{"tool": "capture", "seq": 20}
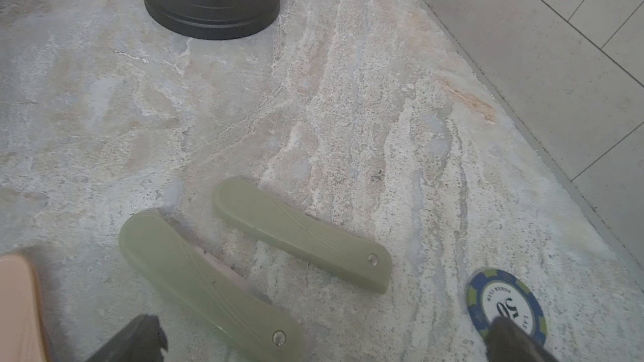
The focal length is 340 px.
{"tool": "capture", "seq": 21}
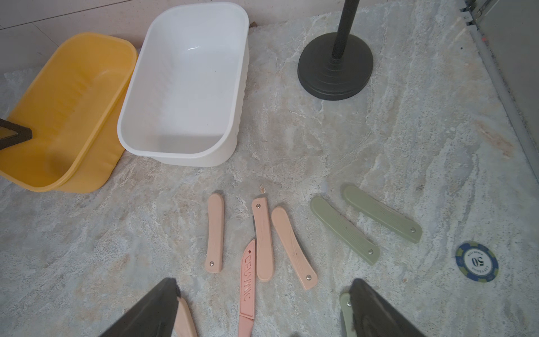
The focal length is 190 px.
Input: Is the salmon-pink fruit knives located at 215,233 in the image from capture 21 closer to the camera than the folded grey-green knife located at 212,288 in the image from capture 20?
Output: nope
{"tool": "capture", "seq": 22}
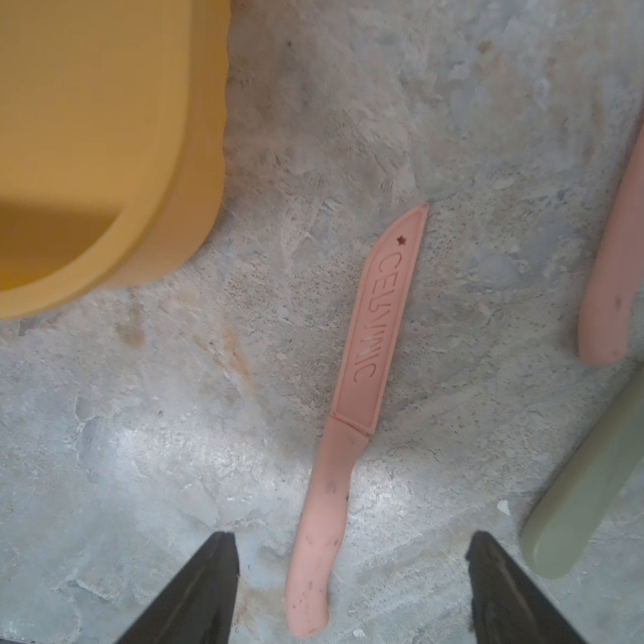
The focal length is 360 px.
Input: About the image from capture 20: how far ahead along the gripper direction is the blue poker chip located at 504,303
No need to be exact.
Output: 61 millimeters
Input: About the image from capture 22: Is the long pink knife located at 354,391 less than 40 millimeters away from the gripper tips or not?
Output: nope
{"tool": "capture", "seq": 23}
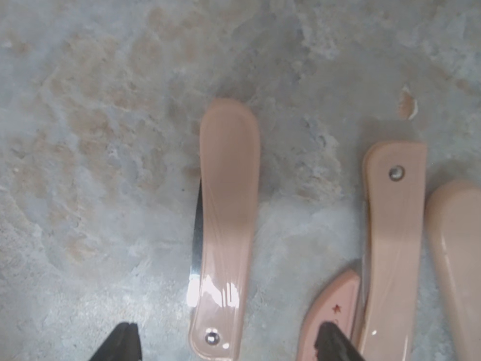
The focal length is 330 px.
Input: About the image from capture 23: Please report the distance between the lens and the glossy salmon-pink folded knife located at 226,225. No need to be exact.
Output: 128 millimeters
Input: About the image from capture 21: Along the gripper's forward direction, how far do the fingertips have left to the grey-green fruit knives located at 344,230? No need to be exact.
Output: 124 millimeters
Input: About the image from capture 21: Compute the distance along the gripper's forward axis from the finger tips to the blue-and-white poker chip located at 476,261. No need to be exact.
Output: 94 millimeters
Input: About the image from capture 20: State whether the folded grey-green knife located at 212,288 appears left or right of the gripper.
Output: left
